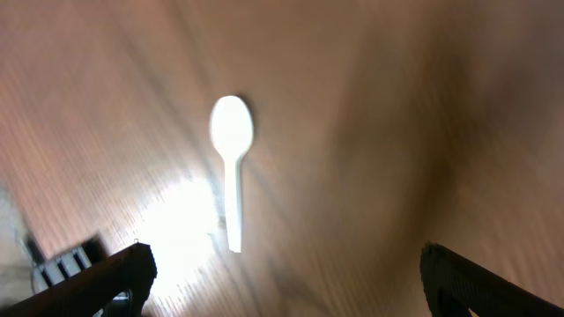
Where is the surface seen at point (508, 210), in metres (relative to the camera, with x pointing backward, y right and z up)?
(-0.313, 0.247, -0.056)

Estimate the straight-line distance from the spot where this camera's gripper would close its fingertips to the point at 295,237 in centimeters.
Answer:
22.8

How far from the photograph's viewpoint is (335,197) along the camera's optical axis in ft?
1.028

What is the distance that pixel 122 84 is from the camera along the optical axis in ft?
1.006

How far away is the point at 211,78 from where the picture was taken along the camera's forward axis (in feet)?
1.003

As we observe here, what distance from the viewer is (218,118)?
0.307 meters

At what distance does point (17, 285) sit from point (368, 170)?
41.7cm

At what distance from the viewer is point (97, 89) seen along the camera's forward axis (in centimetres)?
30.7

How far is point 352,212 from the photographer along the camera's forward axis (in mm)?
314

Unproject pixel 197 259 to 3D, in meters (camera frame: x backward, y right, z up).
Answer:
(-0.319, -0.097, -0.112)

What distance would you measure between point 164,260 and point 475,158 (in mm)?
361

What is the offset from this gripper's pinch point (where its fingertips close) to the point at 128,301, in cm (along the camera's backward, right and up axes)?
(1.2, -4.5, -0.8)

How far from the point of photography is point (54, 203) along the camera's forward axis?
31.6 cm

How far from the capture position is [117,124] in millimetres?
310

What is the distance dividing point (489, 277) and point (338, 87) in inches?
10.22

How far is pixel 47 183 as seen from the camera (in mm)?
315

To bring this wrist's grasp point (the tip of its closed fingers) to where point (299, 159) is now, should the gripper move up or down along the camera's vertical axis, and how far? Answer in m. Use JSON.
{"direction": "up", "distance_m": 0.033}

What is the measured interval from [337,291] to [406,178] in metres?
0.148

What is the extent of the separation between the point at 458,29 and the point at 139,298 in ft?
1.187

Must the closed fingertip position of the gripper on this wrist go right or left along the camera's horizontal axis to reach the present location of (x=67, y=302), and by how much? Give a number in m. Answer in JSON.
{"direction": "left", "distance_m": 0.045}

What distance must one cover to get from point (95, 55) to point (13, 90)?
9.8cm

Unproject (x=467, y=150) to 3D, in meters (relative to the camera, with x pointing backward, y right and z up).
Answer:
(-0.309, 0.199, 0.010)
